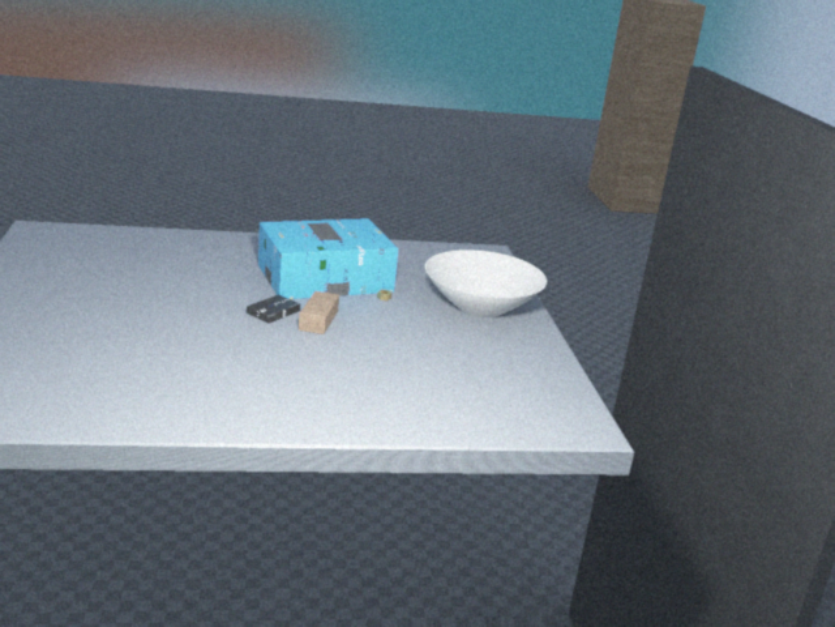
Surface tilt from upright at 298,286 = 0 degrees
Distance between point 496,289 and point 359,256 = 186 millimetres
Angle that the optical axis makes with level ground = 24 degrees
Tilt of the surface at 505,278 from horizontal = 44 degrees
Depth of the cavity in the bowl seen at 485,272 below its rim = 43 millimetres
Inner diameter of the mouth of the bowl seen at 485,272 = 148 millimetres
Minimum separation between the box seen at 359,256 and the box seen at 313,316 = 27 millimetres
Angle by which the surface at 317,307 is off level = 0 degrees
